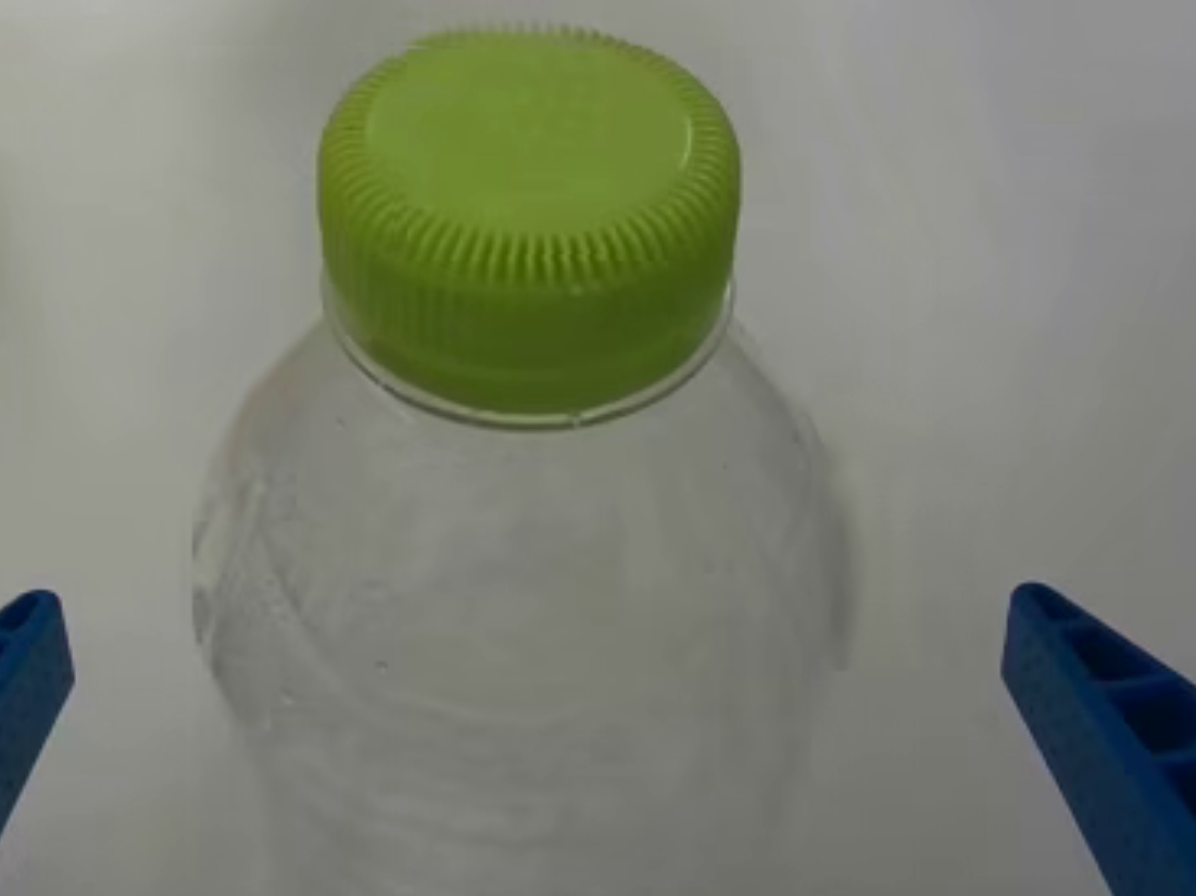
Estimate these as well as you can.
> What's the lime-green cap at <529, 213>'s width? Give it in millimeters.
Around 29 mm, I'd say.
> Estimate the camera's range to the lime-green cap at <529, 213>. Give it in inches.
Approximately 3.3 in.
